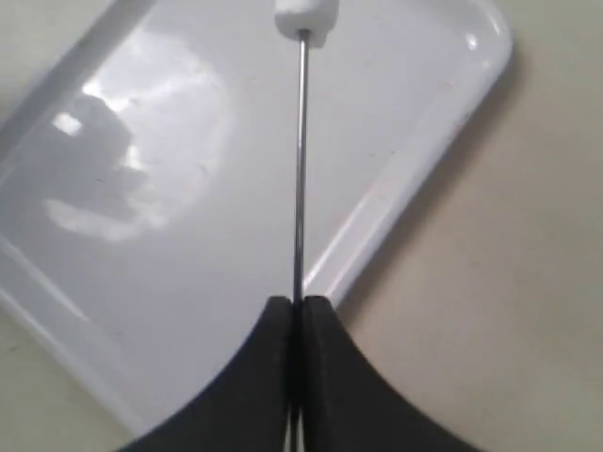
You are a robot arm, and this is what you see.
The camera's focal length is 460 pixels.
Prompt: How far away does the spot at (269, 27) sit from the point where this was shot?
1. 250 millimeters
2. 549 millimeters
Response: 1

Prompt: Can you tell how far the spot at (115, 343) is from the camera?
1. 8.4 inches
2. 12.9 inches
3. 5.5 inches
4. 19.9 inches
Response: 1

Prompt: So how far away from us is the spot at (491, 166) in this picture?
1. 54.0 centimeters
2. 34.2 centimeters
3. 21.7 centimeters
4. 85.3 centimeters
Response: 3

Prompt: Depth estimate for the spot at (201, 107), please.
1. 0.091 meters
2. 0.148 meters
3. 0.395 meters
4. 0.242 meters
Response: 4

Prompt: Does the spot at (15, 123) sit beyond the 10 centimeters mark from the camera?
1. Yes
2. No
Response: 1

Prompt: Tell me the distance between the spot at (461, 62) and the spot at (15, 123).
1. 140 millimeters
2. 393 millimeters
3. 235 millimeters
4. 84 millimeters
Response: 3

